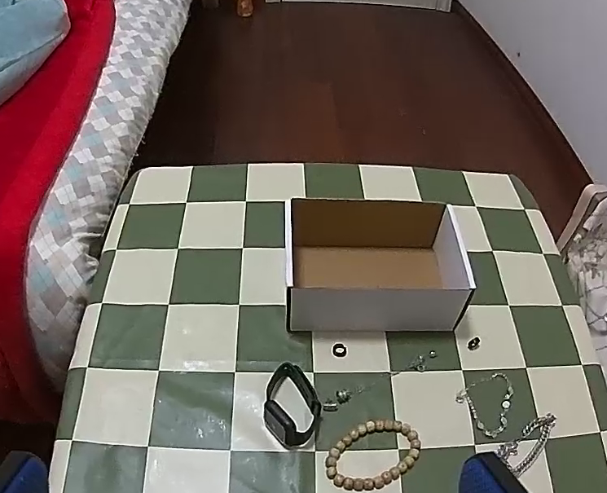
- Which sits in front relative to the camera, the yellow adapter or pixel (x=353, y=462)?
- not found
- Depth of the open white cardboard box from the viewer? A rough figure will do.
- 57 centimetres
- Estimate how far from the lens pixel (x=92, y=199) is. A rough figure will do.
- 65 centimetres
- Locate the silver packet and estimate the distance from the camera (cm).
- not found
